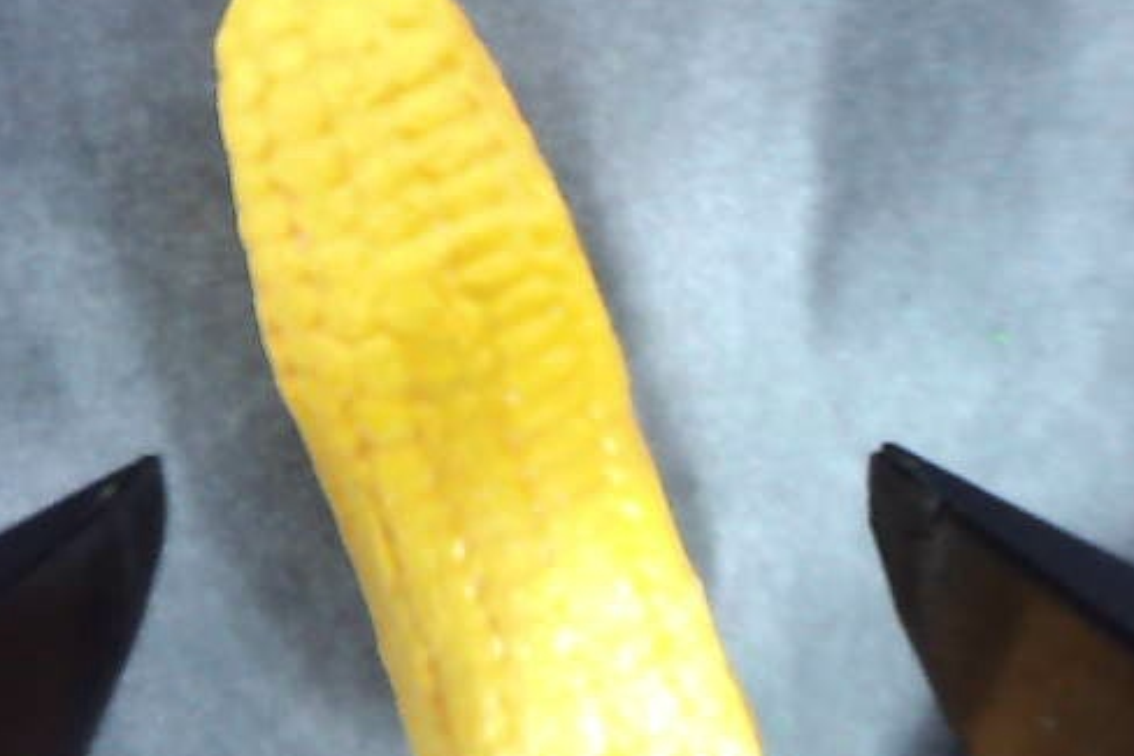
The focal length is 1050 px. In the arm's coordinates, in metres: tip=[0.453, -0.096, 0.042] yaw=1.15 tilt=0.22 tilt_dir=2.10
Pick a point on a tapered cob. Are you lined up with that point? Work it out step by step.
Tapered cob: at (458, 412)
Where the gripper would land: (494, 411)
Error right in the picture ≈ -0.008 m
Error up in the picture ≈ 0.013 m
Picture right, in the arm's axes = (cos(yaw), sin(yaw)) = (cos(1.15), sin(1.15)) = (0.408, 0.913)
Picture up, in the arm's axes = (-sin(yaw), cos(yaw)) = (-0.913, 0.408)
Move = error right × picture right + error up × picture up = -0.008 × (0.408, 0.913) + 0.013 × (-0.913, 0.408) = (-0.015, -0.002) m
Goal = tip + move = (0.453, -0.096) + (-0.015, -0.002) = (0.438, -0.098) m
Length of the move = √((-0.015)² + (-0.002)²) = 0.015 m
Lined up (within 0.02 m)? 0.015 < 0.02, so yes
